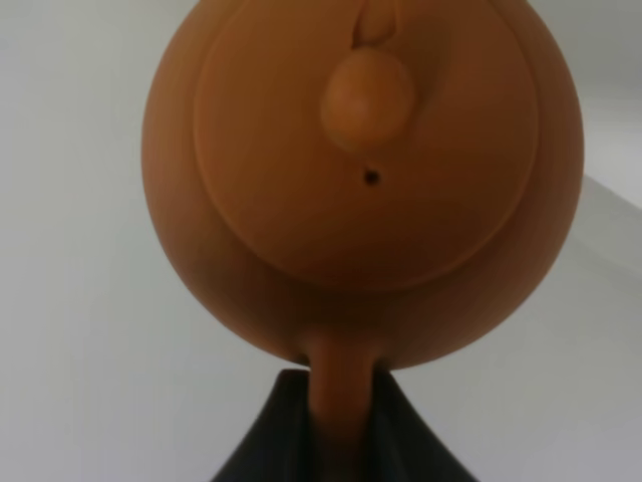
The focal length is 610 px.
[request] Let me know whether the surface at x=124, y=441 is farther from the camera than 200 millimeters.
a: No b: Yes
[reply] b: Yes
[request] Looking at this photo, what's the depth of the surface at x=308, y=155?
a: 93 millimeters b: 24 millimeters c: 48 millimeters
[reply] a: 93 millimeters
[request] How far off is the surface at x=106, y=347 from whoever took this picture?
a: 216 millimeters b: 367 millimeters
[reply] b: 367 millimeters
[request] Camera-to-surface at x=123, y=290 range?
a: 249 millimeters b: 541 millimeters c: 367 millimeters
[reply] c: 367 millimeters
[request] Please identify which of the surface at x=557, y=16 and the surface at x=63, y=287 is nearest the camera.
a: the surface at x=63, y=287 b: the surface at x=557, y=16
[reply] b: the surface at x=557, y=16
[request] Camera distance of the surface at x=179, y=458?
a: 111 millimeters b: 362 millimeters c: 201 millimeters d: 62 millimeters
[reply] b: 362 millimeters
